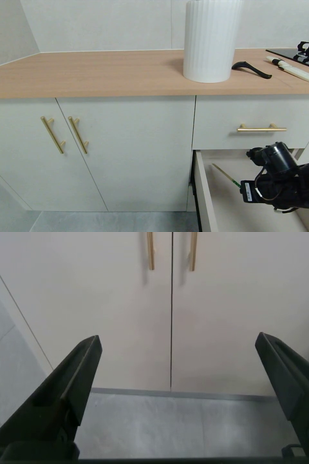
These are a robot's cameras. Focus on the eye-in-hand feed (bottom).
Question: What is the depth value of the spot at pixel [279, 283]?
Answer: 16.0 in

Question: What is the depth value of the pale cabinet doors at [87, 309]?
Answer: 19.5 in

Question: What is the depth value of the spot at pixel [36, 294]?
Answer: 18.9 in

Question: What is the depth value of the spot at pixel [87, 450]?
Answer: 26.7 in

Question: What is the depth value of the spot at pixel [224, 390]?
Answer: 25.8 in

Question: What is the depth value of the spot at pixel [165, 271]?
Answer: 16.3 in

